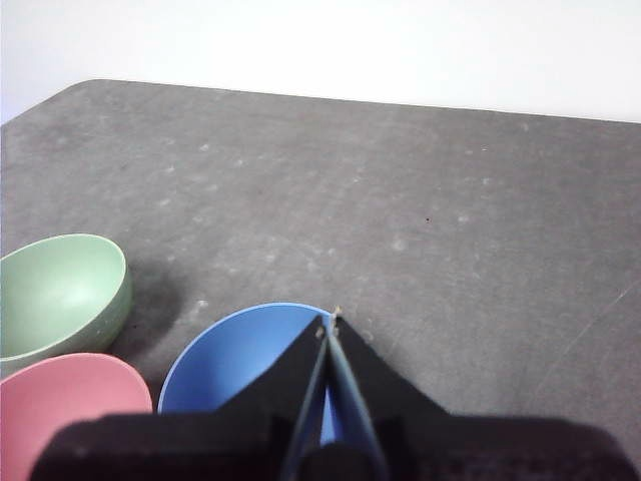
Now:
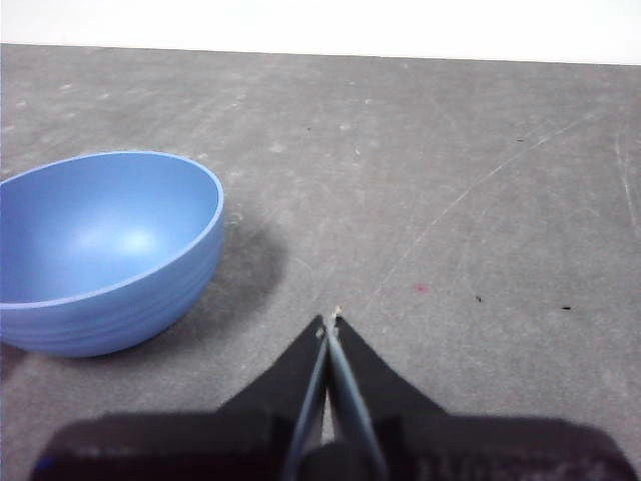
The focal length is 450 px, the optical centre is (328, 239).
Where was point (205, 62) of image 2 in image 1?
[324, 116]
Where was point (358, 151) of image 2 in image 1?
[477, 256]
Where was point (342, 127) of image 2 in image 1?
[460, 219]
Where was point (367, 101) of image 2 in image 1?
[485, 181]
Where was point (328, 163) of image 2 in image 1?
[448, 271]
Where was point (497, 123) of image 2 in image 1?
[624, 225]
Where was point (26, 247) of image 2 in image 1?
[212, 380]
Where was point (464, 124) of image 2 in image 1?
[588, 224]
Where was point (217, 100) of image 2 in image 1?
[340, 173]
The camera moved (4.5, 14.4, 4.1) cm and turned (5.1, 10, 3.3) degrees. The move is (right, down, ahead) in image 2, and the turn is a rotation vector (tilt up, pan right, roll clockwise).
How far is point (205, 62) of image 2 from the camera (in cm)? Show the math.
Match in image 1: (324, 116)
Lens distortion: small
Without the rotation = (324, 116) rotated by (-5.1, -10, -3.3) degrees = (239, 159)
Parallax in y = 159 - 62 = 97 px
Pixels from centre = 159 - 239 = -80 px
Depth = (focal length * move down - pixels from centre * move ahead) / parallax = (450 * 14.4 - (-80) * 4.1) / 97 = (6480 - (-328)) / 97 = 6808 / 97 = 70.2 cm
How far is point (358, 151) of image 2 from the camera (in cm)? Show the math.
Match in image 1: (477, 256)
Lens distortion: small
Without the rotation = (477, 256) rotated by (-5.1, -10, -3.3) degrees = (396, 289)
Parallax in y = 289 - 151 = 138 px
Pixels from centre = 289 - 239 = 50 px
Depth = (focal length * move down - pixels from centre * move ahead) / parallax = (450 * 14.4 - 50 * 4.1) / 138 = (6480 - 205) / 138 = 6275 / 138 = 45.5 cm
